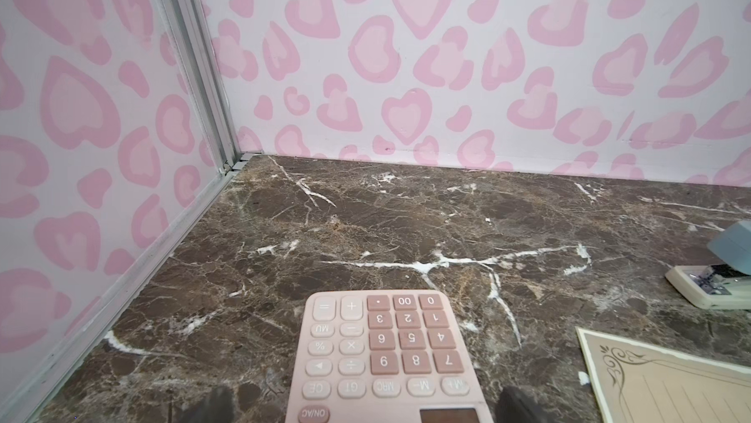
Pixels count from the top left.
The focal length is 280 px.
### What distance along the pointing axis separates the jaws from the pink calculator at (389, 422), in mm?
36 mm

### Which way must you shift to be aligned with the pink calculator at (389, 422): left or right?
right

